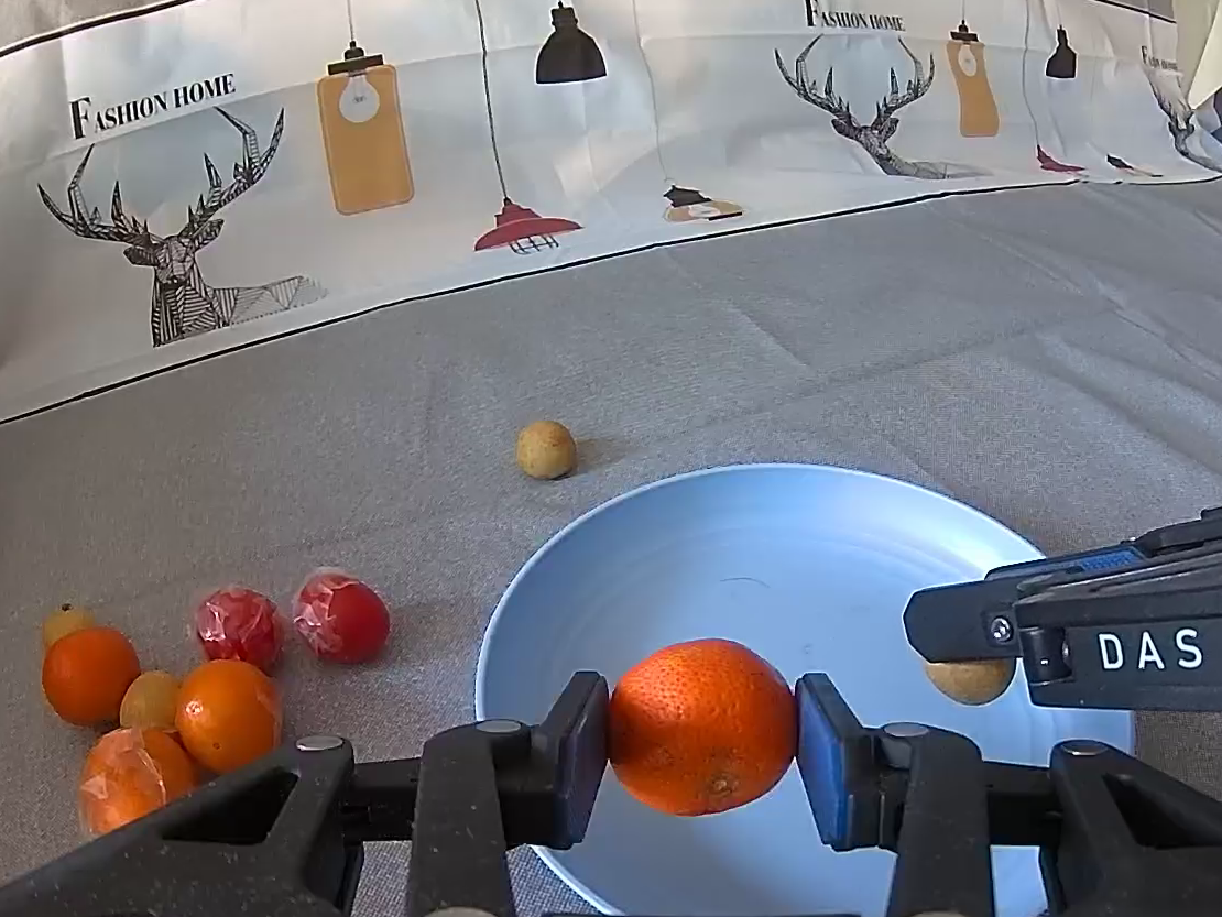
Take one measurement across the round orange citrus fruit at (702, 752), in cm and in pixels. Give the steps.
True size ≈ 3.1 cm
Edges: (702, 640), (702, 814)
Size in the image = 814 - 640 = 174 px
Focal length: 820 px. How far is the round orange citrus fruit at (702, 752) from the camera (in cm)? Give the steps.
Depth = focal length * true size / size in the image = 820 * 3.1 / 174 = 14.6 cm
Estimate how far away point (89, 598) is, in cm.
26.7
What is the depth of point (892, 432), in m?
0.385
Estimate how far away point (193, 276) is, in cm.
46.2
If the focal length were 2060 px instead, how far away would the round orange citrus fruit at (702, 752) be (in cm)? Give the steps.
Depth = focal length * true size / size in the image = 2060 * 3.1 / 174 = 36.7 cm
